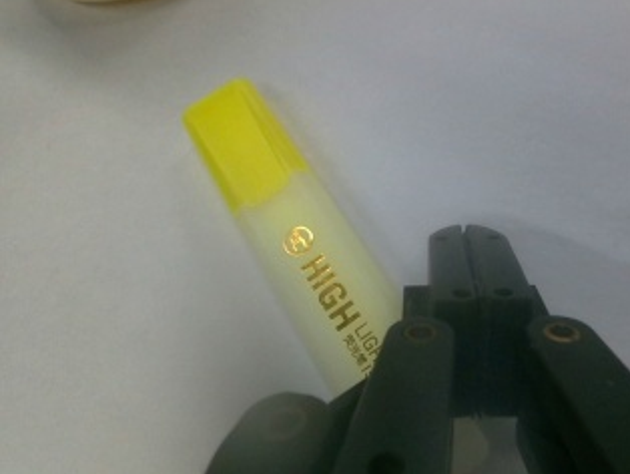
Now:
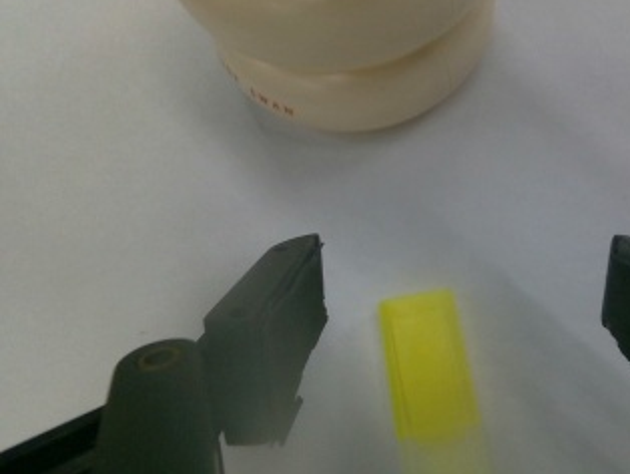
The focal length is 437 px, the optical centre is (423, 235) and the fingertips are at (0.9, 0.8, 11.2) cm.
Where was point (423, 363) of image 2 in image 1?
[233, 147]
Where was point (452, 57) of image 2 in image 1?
out of view
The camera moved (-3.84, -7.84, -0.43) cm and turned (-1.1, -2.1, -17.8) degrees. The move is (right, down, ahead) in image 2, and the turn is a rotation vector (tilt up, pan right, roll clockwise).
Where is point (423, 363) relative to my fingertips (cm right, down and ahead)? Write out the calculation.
In image 1: (233, 147)
Lens distortion: small
With the camera's turn undone = (233, 147) rotated by (1.1, 2.1, 17.8) degrees = (287, 89)
Disparity in y = 89 - 363 = -274 px
Pixels from centre = 89 - 235 = -146 px
Depth = (focal length × move down - pixels from centre × move ahead) / disparity = (437 × (-7.84) - (-146) × (-0.43)) / (-274) = (-3426.08 - 62.78) / (-274) = -3488.86 / (-274) = 12.7 cm
Right of the camera = (x - centre x) × depth / focal length = (423 - 423) × 12.7 / 437 = 0.0 cm
Down from the camera = (y - centre y) × depth / focal length = (363 - 235) × 12.7 / 437 = 3.7 cm
Offset = (right, down, depth) - fingertips = (0.0, 3.7, 12.7) - (0.9, 0.8, 11.2) = (-0.9, 2.9, 1.5) cm
Is that point where the fingertips would close? no
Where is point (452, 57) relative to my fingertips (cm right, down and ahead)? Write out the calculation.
In image 1: out of view, so can't triangulate
Depth ≈ 14.3 cm
Right of the camera = (x - centre x) × depth / focal length = (452 - 423) × 14.3 / 437 = 0.9 cm
Down from the camera = (y - centre y) × depth / focal length = (57 - 235) × 14.3 / 437 = -5.8 cm
Offset = (right, down, depth) - fingertips = (0.9, -5.8, 14.3) - (0.9, 0.8, 11.2) = (0.0, -6.6, 3.1) cm
Is that point where the fingertips would close? no
